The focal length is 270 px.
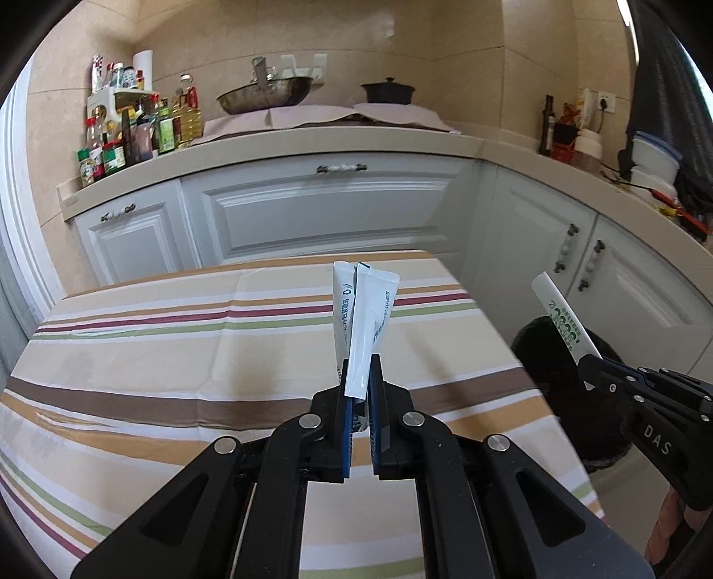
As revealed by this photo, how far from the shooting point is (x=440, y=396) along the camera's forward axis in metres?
0.213

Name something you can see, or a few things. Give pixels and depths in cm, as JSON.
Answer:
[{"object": "striped tablecloth", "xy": [179, 339], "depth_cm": 25.5}, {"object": "wok", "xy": [263, 93], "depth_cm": 56.7}, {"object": "black pot", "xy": [388, 91], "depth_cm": 70.9}]

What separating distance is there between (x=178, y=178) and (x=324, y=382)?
0.595 m

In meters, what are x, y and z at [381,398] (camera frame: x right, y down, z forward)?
(0.007, 0.033, 0.086)

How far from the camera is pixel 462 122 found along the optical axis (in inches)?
33.11

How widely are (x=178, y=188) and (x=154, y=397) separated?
0.527 metres

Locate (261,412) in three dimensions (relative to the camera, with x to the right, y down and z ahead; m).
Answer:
(-0.080, 0.091, 0.198)

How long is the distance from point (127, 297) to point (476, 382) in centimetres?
48.2

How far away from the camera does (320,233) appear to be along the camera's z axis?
0.698m

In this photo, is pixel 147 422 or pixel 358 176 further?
pixel 358 176

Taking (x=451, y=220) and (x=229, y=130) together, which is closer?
(x=229, y=130)

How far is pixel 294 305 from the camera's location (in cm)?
31.0

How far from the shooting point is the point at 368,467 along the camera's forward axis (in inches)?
6.52

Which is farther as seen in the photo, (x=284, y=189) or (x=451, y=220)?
(x=451, y=220)

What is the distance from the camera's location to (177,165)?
0.464 metres

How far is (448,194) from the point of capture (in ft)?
2.356

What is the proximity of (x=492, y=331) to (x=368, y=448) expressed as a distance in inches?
7.30

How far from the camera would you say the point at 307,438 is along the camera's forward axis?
0.069 metres
